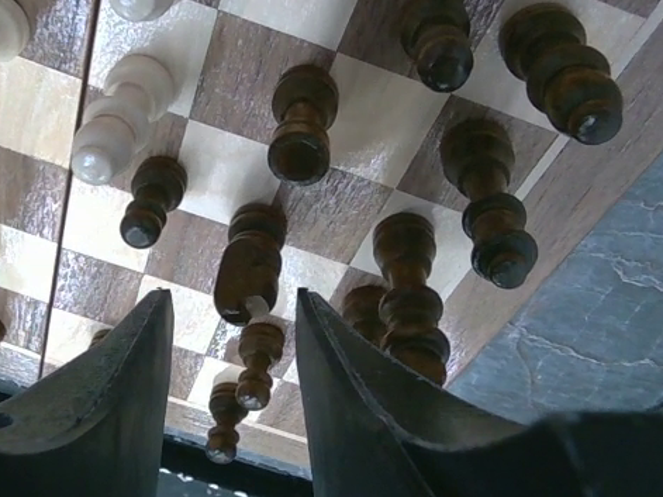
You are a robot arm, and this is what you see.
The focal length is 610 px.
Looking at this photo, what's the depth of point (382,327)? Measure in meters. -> 0.188 meters
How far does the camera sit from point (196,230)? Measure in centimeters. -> 18.3 centimeters
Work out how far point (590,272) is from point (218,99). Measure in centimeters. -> 14.1 centimeters
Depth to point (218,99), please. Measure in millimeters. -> 155 millimeters
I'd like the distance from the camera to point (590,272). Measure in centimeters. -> 22.1 centimeters
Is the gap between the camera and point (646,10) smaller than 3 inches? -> No
